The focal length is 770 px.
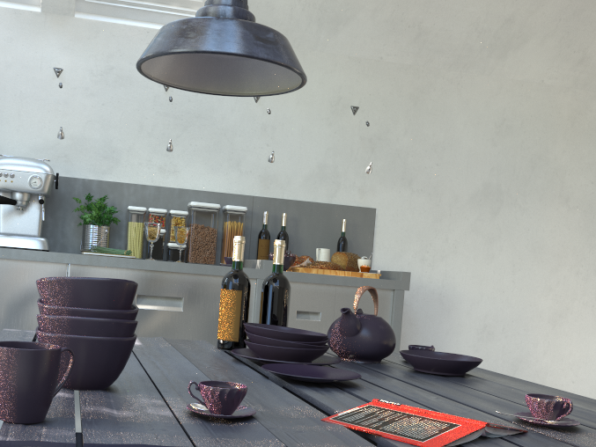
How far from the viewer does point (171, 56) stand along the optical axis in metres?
2.08

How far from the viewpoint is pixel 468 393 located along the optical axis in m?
1.83

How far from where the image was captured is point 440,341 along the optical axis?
4.88 m

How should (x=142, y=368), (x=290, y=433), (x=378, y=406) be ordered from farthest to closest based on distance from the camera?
(x=142, y=368), (x=378, y=406), (x=290, y=433)

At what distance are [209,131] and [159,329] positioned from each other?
1.28m

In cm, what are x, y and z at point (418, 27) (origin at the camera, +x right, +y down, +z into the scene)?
(70, -112, 472)

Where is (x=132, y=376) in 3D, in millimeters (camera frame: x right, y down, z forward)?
(-355, 324, 1595)

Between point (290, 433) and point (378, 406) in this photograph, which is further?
point (378, 406)

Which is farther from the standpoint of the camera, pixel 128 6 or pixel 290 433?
pixel 128 6

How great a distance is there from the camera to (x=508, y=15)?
4.76 meters

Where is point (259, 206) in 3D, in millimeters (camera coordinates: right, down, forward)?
(-227, -98, 4571)

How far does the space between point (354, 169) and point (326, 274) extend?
3.03 ft

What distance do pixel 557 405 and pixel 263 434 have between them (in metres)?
0.61

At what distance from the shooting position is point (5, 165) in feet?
12.5

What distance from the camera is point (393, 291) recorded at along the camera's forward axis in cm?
422

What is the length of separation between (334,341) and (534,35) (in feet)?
10.6

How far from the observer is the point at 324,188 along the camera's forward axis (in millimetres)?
4704

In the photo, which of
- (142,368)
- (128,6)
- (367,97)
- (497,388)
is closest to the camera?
(142,368)

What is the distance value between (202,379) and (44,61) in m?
3.14

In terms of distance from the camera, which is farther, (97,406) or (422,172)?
(422,172)

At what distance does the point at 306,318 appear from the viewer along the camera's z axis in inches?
161

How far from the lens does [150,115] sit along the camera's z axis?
14.5ft

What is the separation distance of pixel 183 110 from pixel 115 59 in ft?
1.53
